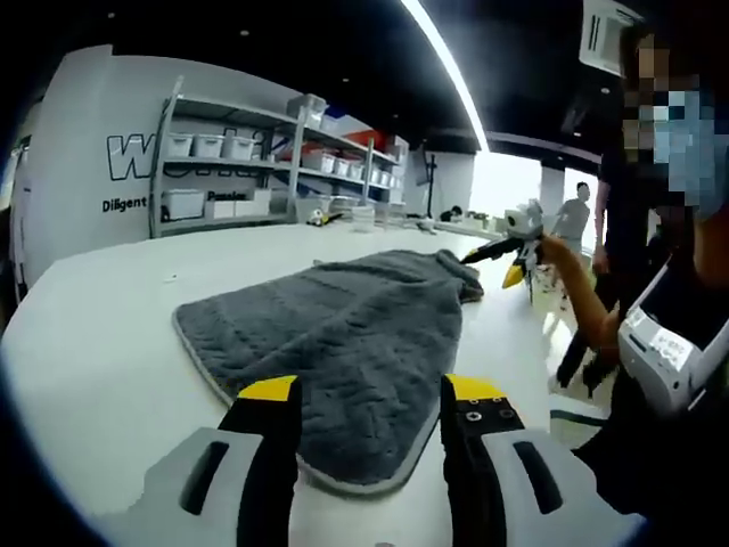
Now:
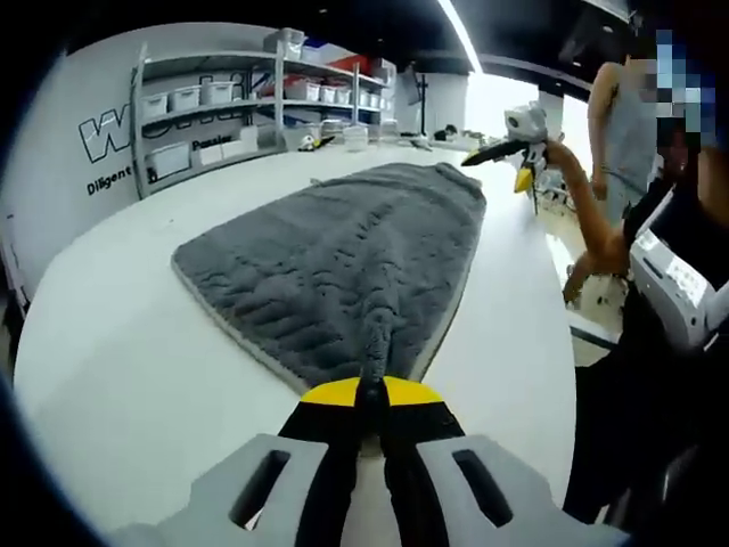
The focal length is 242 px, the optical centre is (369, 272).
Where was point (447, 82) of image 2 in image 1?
[454, 162]
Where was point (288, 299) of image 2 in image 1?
hidden
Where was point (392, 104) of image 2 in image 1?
[401, 183]
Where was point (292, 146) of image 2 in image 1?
[301, 217]
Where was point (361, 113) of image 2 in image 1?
[372, 189]
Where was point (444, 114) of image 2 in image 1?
[451, 195]
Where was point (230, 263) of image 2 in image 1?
[229, 336]
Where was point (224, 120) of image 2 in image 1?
[242, 177]
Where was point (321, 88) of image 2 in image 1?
[336, 160]
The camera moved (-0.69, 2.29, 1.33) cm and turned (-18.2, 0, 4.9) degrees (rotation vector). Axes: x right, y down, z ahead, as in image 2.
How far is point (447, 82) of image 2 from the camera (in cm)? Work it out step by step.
In image 1: (454, 162)
Lens distortion: too large to triangulate
Depth by eye ≈ 431.3 cm
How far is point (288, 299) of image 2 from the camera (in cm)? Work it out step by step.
In image 1: hidden, so can't triangulate
Depth by eye ≈ 16.6 cm
